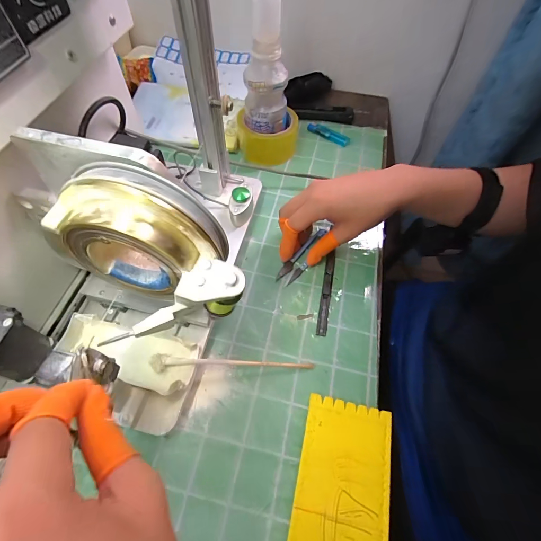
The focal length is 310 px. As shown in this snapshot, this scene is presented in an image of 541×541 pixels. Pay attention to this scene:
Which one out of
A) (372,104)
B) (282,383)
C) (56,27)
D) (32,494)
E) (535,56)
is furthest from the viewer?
(372,104)

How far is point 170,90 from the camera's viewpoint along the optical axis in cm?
57.6

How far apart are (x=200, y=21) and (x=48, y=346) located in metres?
0.32

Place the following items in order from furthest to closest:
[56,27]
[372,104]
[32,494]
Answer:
[372,104] > [56,27] > [32,494]

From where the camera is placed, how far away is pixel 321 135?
1.799 ft

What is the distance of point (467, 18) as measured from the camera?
0.50m

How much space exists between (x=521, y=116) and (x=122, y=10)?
1.822 feet

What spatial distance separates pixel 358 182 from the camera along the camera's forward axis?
0.34 metres

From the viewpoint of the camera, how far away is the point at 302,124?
563 millimetres

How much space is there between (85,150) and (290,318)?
25.6cm

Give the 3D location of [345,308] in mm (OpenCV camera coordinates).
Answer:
(92, 47, 375)

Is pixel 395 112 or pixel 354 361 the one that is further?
pixel 395 112

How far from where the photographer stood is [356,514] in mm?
255

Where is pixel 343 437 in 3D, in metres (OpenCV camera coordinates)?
(0.070, 0.160, 0.288)

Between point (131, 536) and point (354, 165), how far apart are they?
524 millimetres

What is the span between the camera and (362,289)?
388 millimetres

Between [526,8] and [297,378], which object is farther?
[526,8]

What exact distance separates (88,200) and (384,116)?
56.2 cm

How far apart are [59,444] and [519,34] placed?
2.274 ft

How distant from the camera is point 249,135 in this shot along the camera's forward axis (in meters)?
0.48

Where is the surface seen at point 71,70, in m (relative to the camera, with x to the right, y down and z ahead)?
(-0.166, -0.167, 0.262)

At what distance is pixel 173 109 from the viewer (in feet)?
1.82
